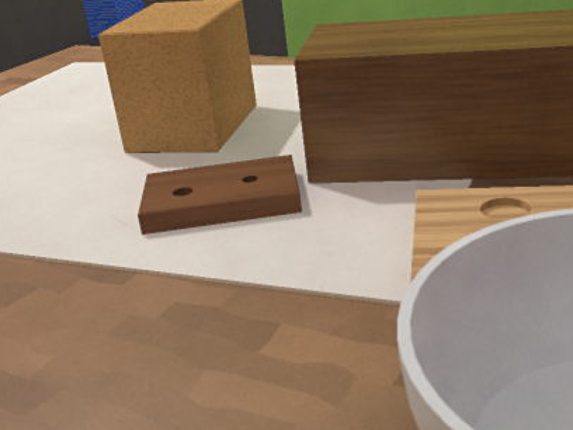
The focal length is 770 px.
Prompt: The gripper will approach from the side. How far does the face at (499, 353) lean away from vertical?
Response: Around 28°.

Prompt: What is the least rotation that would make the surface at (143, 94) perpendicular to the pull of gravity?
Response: Around 90°.

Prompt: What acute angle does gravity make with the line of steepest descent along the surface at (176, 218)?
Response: Around 0°.

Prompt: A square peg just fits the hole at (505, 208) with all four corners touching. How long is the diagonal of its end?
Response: Around 1.7 cm.

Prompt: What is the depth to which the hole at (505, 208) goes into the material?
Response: Around 0.3 cm.

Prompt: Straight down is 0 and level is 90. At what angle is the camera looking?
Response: Around 63°.

